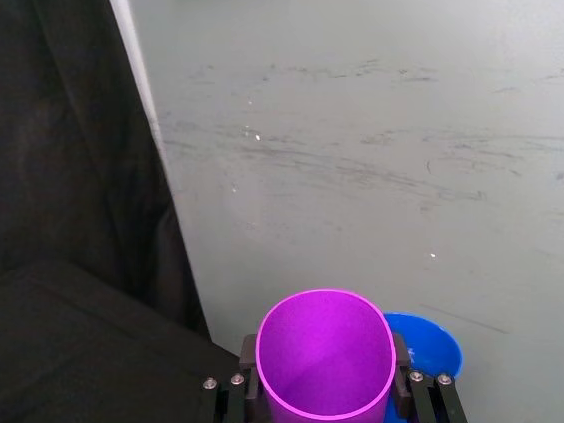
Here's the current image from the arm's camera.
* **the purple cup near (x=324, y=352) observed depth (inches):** 6.6
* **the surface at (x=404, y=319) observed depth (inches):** 9.3
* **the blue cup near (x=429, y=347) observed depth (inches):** 9.0
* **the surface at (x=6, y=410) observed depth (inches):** 16.5
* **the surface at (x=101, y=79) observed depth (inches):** 29.3
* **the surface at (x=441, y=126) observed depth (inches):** 18.5
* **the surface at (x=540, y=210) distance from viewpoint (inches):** 16.9
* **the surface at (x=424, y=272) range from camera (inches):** 22.0
